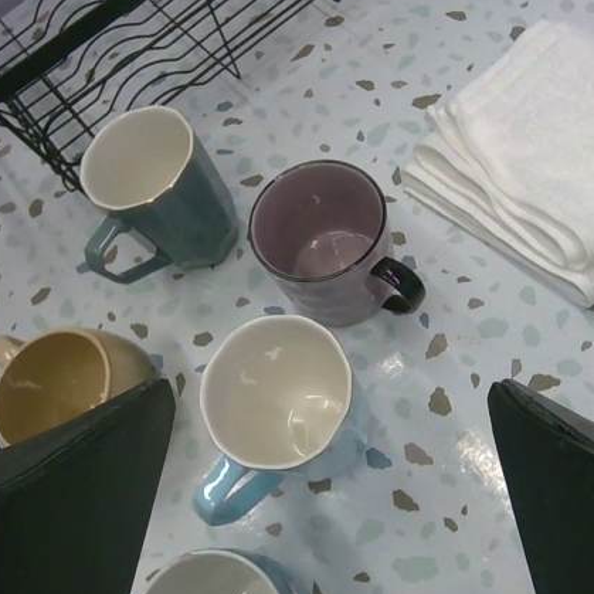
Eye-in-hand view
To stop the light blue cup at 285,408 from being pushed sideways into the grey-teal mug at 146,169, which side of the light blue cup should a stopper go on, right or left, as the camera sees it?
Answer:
left
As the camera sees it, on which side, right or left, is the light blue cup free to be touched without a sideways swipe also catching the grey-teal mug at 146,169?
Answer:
right
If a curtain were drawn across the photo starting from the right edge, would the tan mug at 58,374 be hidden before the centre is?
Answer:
no
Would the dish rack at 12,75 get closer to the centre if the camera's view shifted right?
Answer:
no
